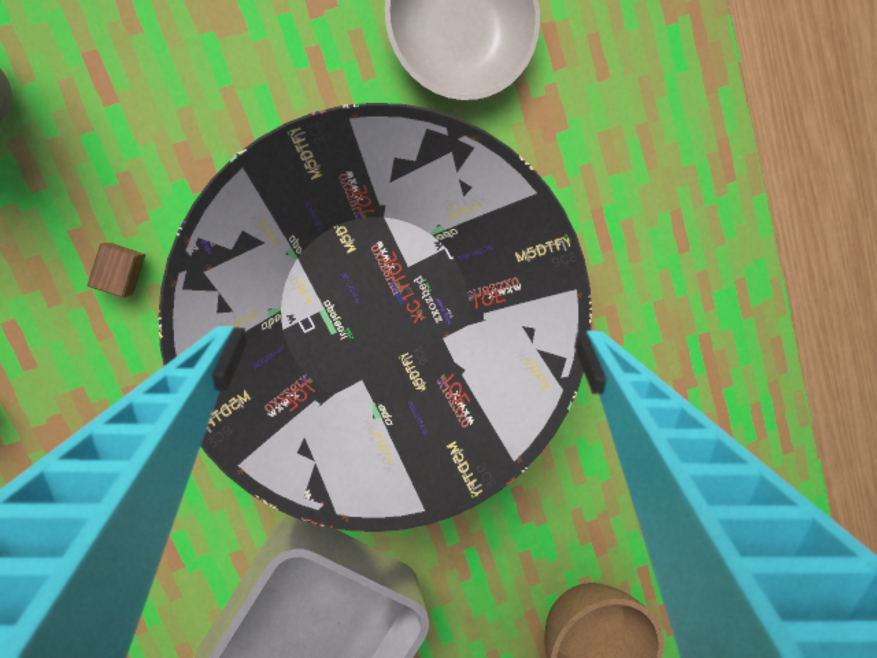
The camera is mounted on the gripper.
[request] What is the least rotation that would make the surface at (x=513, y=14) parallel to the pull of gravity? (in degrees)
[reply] 44 degrees
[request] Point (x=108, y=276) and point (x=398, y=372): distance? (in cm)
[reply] 17.3 cm
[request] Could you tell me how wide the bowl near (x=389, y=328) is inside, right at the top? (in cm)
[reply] 22.2 cm
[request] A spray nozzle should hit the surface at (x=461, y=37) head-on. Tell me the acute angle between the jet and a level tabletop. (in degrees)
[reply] 90 degrees
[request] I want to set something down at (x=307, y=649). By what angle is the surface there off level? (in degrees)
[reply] 0 degrees
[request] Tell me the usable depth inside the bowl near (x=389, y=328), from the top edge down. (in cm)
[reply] 6.4 cm
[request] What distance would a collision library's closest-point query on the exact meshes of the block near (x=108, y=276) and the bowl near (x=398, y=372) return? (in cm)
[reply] 5.3 cm
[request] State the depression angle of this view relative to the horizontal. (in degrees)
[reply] 76 degrees
